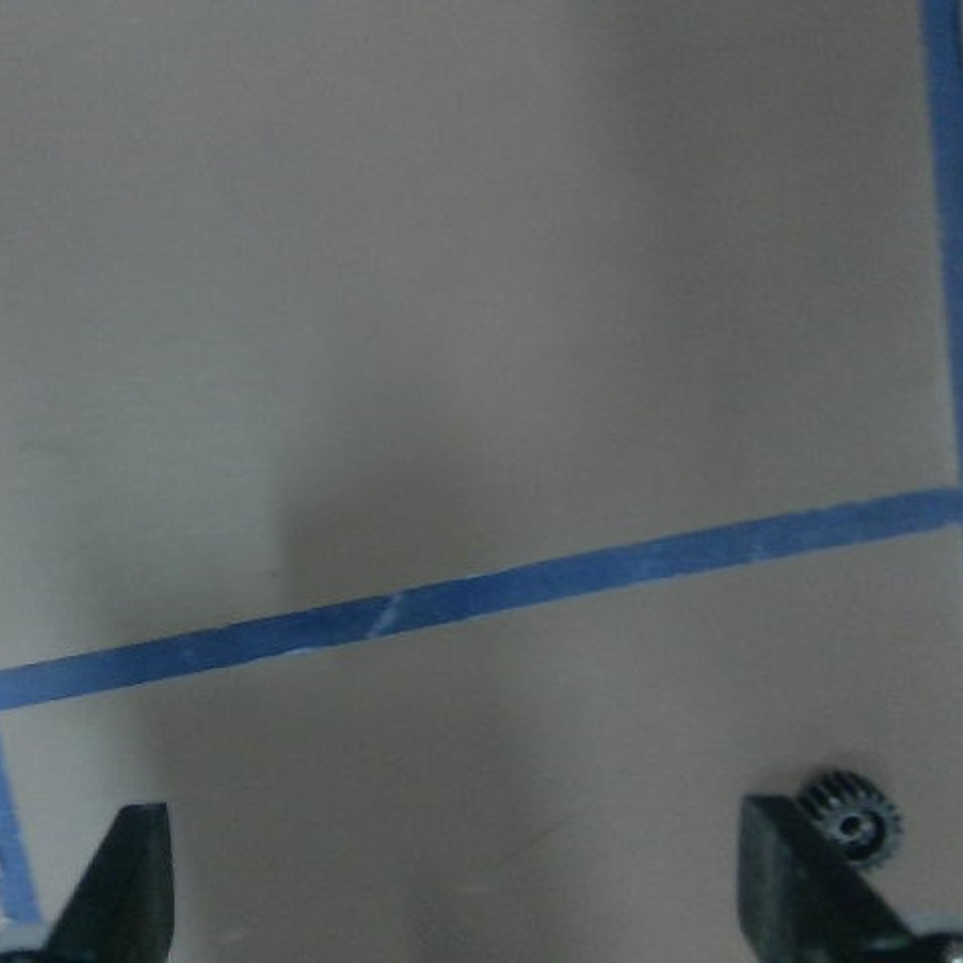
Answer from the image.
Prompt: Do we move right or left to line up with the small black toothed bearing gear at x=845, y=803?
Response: right

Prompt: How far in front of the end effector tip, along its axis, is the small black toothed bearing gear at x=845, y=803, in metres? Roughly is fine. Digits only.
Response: 0.06

